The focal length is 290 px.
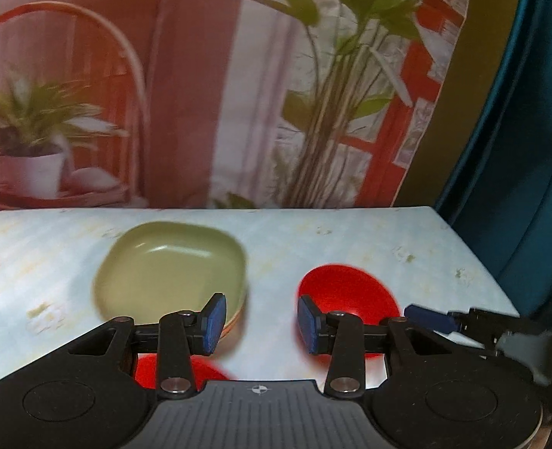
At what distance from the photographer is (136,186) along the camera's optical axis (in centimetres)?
45.4

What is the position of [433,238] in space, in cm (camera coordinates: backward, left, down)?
(-51.6, -31.5, 2.5)

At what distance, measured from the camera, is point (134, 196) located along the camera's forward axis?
0.464 meters

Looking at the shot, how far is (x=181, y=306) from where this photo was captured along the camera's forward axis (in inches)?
10.93

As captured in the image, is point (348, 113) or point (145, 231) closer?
point (145, 231)

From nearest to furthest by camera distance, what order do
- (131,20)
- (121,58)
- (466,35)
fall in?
(131,20)
(121,58)
(466,35)

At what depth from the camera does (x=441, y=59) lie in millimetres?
407

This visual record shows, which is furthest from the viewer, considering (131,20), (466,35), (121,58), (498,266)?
(498,266)

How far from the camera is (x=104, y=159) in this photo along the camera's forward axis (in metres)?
0.400

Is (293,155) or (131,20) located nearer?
(131,20)

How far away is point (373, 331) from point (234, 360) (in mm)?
203

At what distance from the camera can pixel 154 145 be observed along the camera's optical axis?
41.5 centimetres

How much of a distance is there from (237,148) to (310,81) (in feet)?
0.526

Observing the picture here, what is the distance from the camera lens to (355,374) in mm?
64

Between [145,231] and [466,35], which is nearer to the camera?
[145,231]

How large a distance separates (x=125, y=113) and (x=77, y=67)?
10.9cm

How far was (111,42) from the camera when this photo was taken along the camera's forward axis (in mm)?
287

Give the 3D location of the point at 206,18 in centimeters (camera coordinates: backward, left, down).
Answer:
(-30.6, 8.9, -27.8)

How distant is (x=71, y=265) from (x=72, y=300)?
53 mm

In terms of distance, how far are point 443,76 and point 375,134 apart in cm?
19.4

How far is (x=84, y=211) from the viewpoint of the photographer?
0.370 m

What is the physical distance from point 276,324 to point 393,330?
230 mm

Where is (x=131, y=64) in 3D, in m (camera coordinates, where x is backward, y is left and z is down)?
(-0.319, 0.197, -0.225)
